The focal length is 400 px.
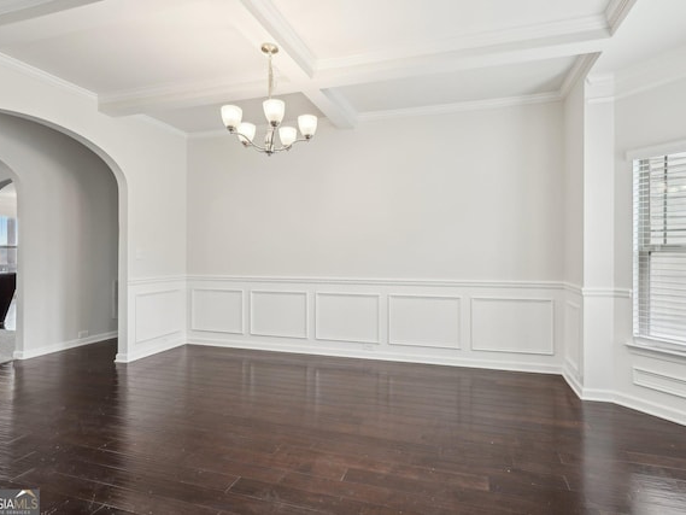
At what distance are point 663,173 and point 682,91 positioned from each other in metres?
0.60

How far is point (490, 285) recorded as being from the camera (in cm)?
436

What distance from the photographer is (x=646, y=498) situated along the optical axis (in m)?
2.07

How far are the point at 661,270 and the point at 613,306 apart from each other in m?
0.45

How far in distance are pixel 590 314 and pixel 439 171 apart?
2091 mm

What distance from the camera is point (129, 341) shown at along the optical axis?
15.4 feet

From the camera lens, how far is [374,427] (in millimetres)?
2921

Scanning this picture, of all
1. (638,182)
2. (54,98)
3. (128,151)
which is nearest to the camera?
(638,182)

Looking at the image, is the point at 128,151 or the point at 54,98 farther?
the point at 128,151

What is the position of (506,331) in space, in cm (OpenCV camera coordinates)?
(178, 80, 432)

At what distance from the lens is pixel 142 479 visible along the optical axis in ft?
7.41

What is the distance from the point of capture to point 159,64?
11.8 feet

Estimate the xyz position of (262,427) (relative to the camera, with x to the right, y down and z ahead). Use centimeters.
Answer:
(-59, 123, 292)

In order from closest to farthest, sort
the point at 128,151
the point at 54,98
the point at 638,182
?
the point at 638,182, the point at 54,98, the point at 128,151

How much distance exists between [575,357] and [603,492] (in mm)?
1787

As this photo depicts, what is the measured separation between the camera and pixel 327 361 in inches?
185

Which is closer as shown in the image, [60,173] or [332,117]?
[332,117]

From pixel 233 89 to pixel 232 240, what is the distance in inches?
83.6

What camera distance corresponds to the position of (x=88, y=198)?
5.64 m

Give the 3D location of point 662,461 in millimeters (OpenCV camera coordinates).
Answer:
(1954, 1245, 2423)

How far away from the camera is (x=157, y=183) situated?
5.15 meters

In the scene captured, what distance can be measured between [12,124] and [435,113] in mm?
4906

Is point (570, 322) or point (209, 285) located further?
point (209, 285)
